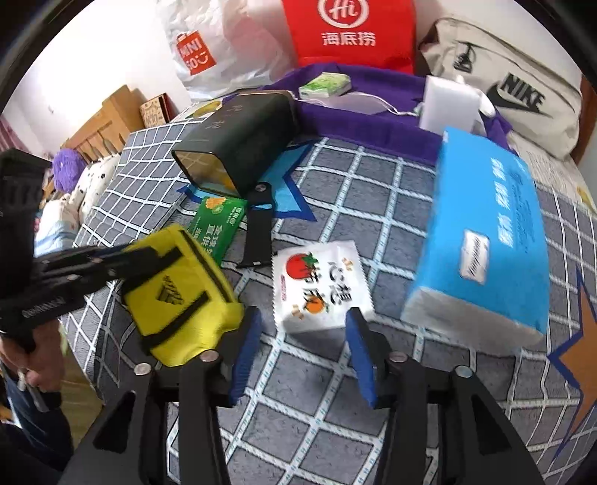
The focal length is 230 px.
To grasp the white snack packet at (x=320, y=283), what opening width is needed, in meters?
0.063 m
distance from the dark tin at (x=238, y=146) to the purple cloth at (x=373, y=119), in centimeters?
13.0 cm
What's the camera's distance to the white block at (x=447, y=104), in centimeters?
14.5 cm
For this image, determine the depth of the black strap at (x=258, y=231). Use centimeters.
18.6 cm
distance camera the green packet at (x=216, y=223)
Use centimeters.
19.5 cm
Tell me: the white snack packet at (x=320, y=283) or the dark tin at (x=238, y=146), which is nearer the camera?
The white snack packet
